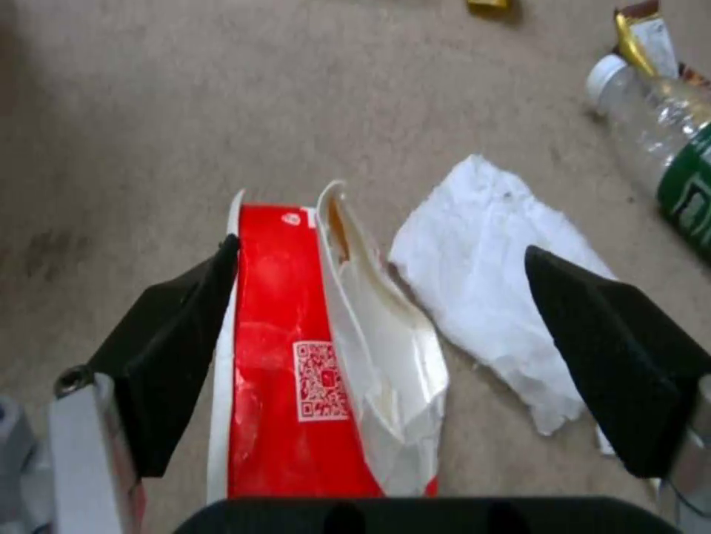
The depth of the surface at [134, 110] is 235 millimeters.
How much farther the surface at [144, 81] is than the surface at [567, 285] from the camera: 147 millimeters.
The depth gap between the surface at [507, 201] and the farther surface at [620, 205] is 41 millimeters.
